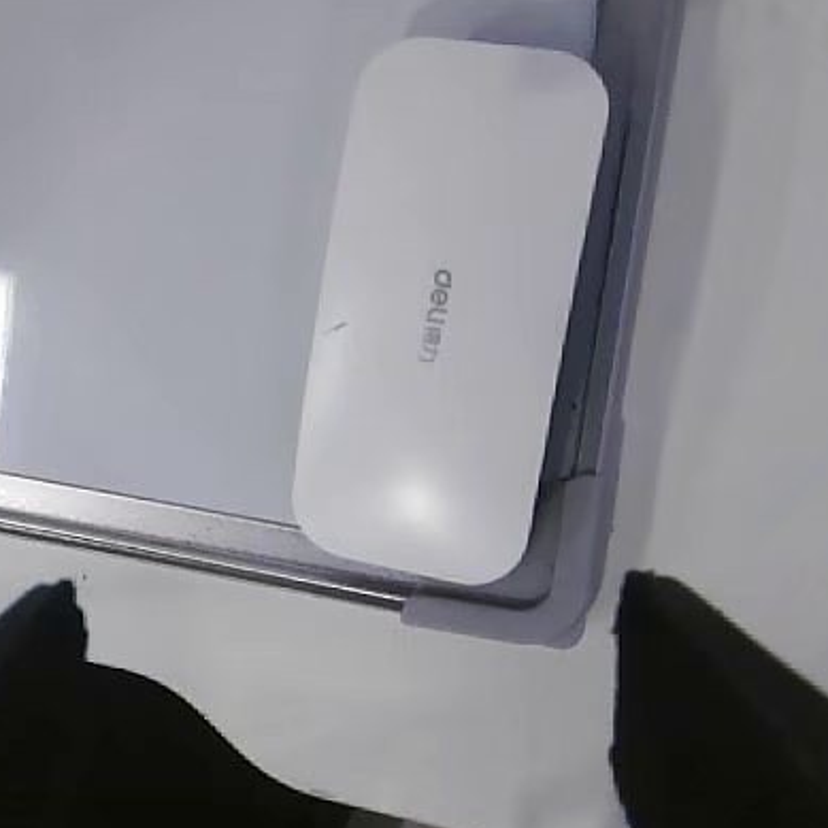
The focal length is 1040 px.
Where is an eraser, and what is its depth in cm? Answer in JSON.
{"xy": [452, 305], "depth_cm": 25.3}
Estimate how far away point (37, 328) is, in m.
0.31
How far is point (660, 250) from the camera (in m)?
0.28
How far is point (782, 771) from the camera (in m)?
0.08
